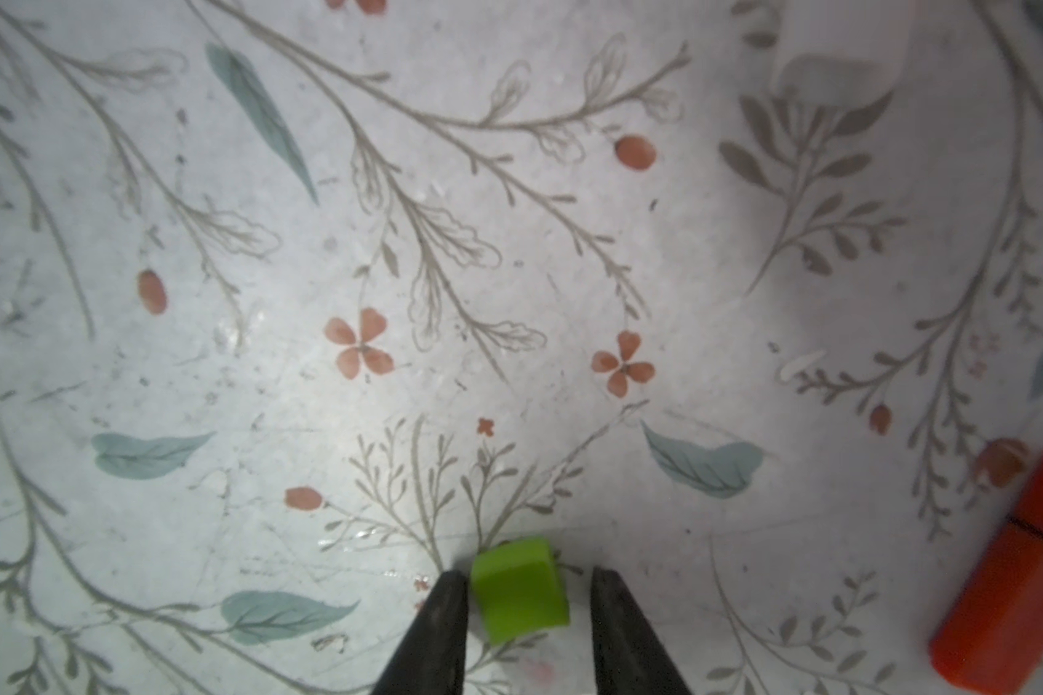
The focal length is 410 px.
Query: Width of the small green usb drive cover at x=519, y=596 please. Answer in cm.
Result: 1.9 centimetres
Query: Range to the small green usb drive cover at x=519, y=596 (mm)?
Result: 89 millimetres
